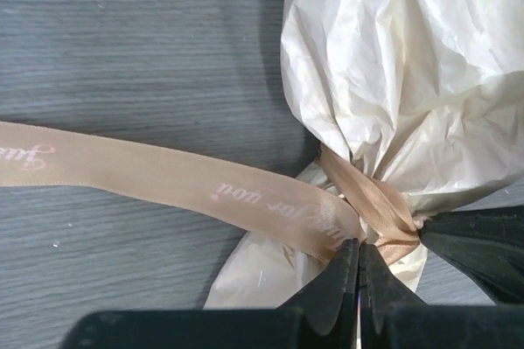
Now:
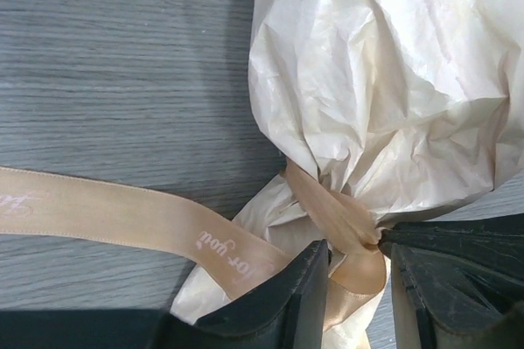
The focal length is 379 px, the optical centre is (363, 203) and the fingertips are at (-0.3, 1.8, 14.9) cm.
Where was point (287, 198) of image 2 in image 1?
[321, 182]
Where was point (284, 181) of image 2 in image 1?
[318, 167]
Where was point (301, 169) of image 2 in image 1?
[334, 152]
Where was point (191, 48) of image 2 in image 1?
[233, 56]
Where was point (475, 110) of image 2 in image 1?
[511, 85]
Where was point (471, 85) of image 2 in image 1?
[506, 57]
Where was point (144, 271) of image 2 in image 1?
[197, 268]
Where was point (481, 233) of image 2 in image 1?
out of view
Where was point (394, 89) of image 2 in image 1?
[424, 66]
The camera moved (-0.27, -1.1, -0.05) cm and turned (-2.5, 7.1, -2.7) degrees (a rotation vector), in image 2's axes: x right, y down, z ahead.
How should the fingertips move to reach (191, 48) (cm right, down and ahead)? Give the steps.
In image 1: (233, 56)
Lens distortion: small
Corrected for the turn = (233, 56) rotated by (2.5, -7.1, 2.7) degrees = (183, 21)
Disparity in y = 21 - 48 = -27 px
Pixels from centre = 21 - 203 = -182 px
Depth = (focal length · move down - pixels from centre · move ahead) / disparity = (379 · (-1.1) - (-182) · (-0.05)) / (-27) = (-416.9 - 9.1) / (-27) = -426 / (-27) = 15.8 cm
Right of the camera = (x - centre x) · depth / focal length = (191 - 363) · 15.8 / 379 = -7.2 cm
Down from the camera = (y - centre y) · depth / focal length = (48 - 203) · 15.8 / 379 = -6.5 cm
From the fingertips = (right, down, depth) - fingertips = (-7.2, -6.5, 15.8) - (-0.3, 1.8, 14.9) = (-6.9, -8.3, 0.9) cm
Between the fingers? no
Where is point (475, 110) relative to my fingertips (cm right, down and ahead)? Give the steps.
In image 1: (511, 85)
Lens distortion: small
Corrected for the turn = (511, 85) rotated by (2.5, -7.1, 2.7) degrees = (466, 78)
Disparity in y = 78 - 110 = -32 px
Pixels from centre = 78 - 203 = -125 px
Depth = (focal length · move down - pixels from centre · move ahead) / disparity = (379 · (-1.1) - (-125) · (-0.05)) / (-32) = (-416.9 - 6.25) / (-32) = -423.15 / (-32) = 13.2 cm
Right of the camera = (x - centre x) · depth / focal length = (475 - 363) · 13.2 / 379 = 3.9 cm
Down from the camera = (y - centre y) · depth / focal length = (110 - 203) · 13.2 / 379 = -3.2 cm
From the fingertips = (right, down, depth) - fingertips = (3.9, -3.2, 13.2) - (-0.3, 1.8, 14.9) = (4.2, -5.0, -1.7) cm
Between the fingers? no
